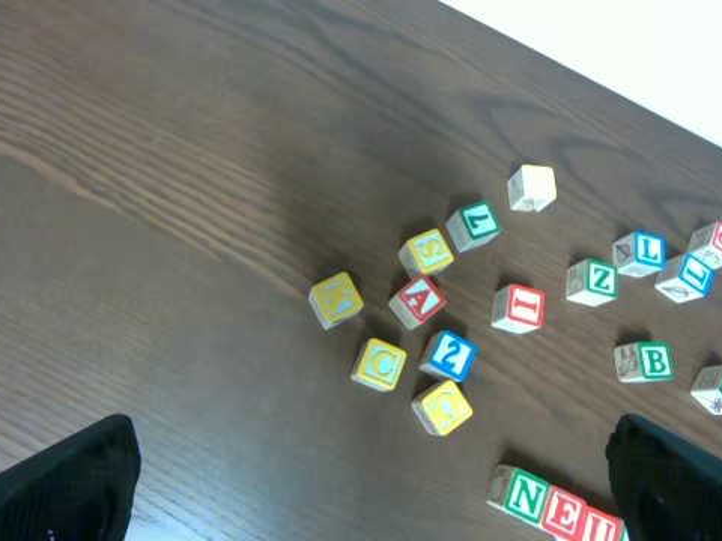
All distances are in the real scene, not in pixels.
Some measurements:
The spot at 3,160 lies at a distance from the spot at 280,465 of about 31.6 centimeters.
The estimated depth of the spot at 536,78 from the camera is 49.9 centimeters.
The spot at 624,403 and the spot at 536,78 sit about 32.7 centimeters from each other.
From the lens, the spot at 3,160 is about 38.0 centimeters away.
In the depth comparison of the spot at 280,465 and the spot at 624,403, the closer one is the spot at 280,465.
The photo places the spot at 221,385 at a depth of 36.0 centimeters.
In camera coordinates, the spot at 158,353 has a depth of 35.8 centimeters.
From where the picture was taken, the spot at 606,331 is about 42.9 centimeters away.
